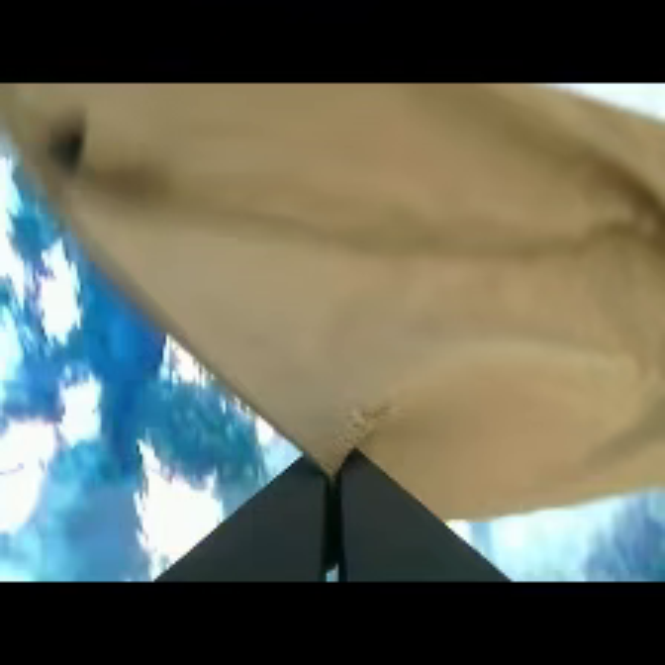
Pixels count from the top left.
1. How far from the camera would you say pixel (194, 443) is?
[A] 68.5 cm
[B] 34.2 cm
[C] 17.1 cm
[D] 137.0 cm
[B]
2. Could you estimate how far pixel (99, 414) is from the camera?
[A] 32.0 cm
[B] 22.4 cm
[A]
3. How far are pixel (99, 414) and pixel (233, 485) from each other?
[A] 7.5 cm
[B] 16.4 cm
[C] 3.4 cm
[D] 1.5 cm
[A]
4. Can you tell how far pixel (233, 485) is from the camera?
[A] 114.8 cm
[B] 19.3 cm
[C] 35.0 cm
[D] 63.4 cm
[C]
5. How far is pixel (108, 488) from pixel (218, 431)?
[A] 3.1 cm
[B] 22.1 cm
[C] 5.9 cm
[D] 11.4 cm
[C]
